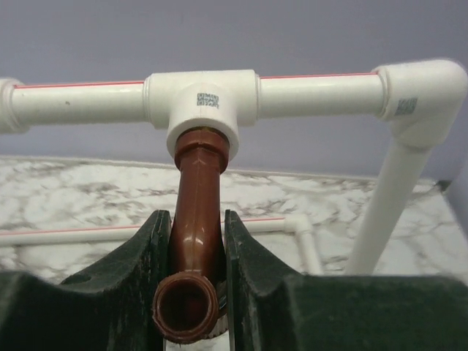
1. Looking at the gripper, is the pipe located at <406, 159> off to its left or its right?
right
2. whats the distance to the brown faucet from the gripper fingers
around 51 millimeters
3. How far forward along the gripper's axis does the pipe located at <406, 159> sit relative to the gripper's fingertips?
around 59 millimeters
